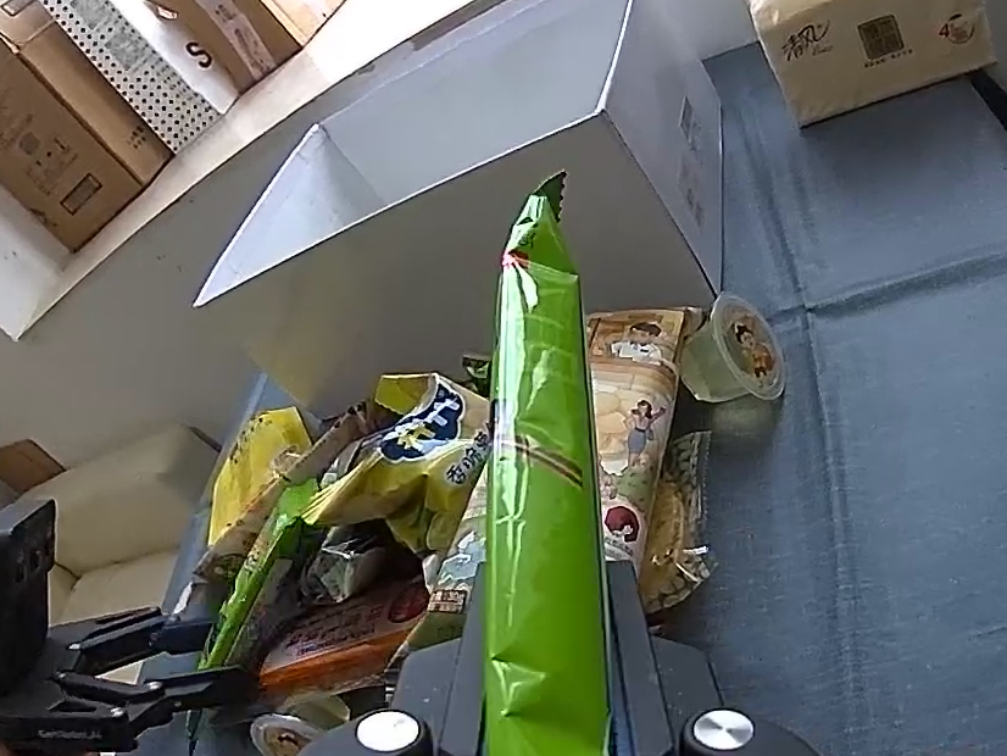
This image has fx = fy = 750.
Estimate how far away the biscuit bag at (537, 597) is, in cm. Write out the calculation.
Real span ≈ 1.5 cm
Edges: (484, 601), (603, 593)
Span in the image = √((603 - 484)² + (601 - 593)²) = 119 px
Distance from the camera = focal length · real span / span in the image = 750 · 1.5 / 119 = 9.5 cm
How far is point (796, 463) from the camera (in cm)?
28.0
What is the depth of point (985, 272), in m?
0.280
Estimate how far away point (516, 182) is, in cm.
31.4
